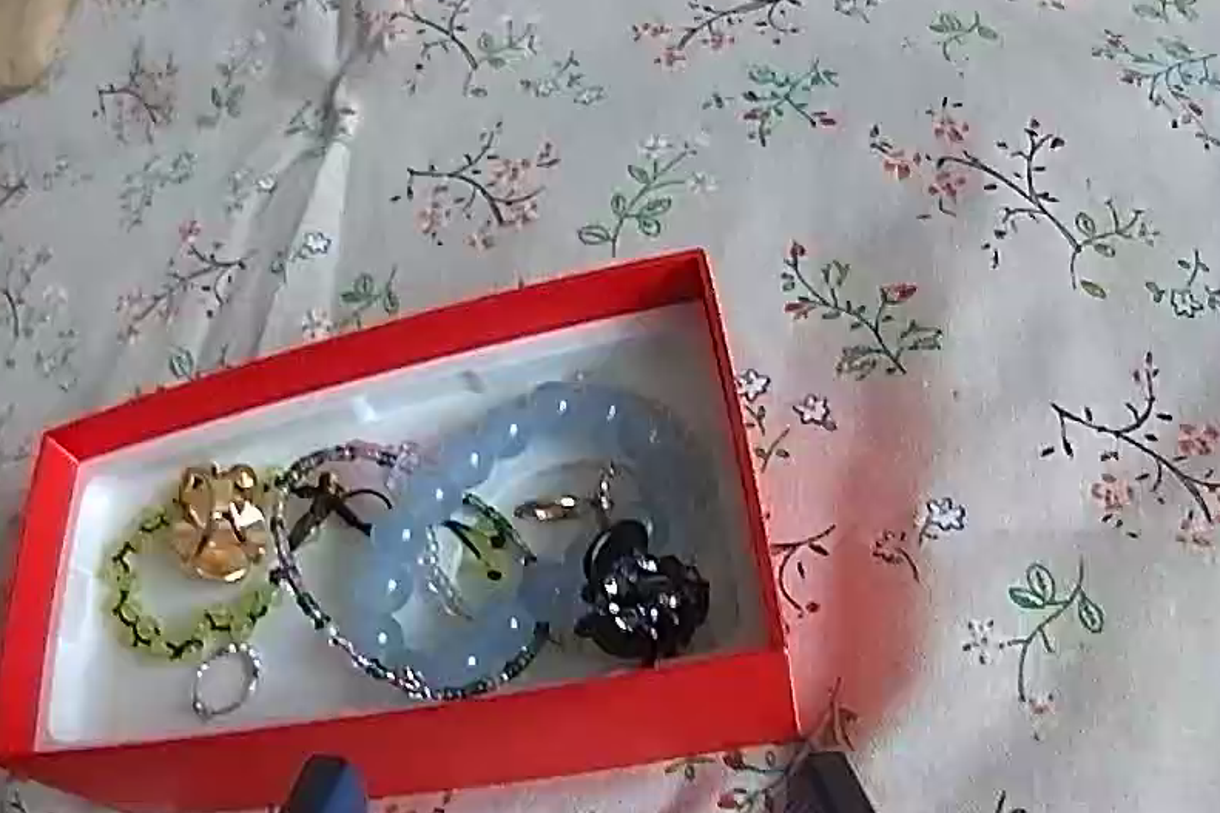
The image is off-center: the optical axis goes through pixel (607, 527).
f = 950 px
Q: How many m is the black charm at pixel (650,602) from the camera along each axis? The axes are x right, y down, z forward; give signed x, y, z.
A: (0.012, 0.012, 0.172)
